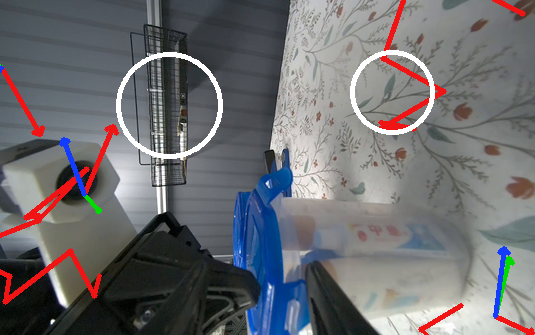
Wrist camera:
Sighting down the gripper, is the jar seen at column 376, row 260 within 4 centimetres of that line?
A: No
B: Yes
A: No
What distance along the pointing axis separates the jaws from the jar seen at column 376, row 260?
1.6 centimetres.
